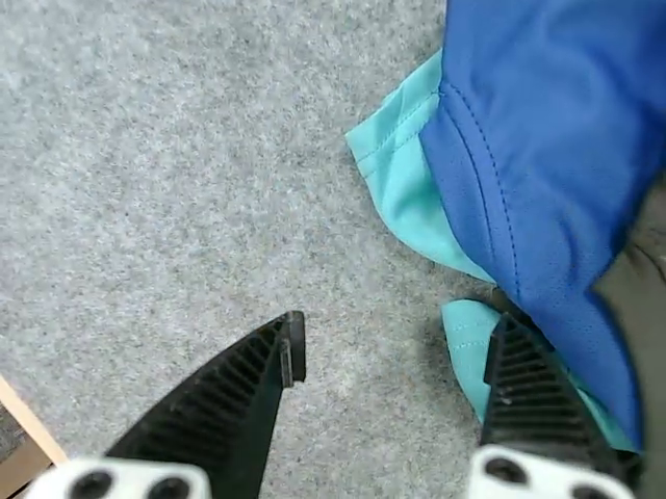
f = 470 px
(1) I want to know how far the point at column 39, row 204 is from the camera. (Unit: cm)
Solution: Roughly 19.4 centimetres.
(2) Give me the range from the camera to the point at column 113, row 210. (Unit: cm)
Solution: Roughly 19.6 centimetres.
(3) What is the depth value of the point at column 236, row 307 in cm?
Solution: Roughly 20.3 centimetres.
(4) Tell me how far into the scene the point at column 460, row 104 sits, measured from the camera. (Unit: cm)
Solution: Roughly 16.2 centimetres.
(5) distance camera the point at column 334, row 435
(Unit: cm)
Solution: Roughly 21.2 centimetres.
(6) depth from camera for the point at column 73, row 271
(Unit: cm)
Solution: Roughly 20.0 centimetres.
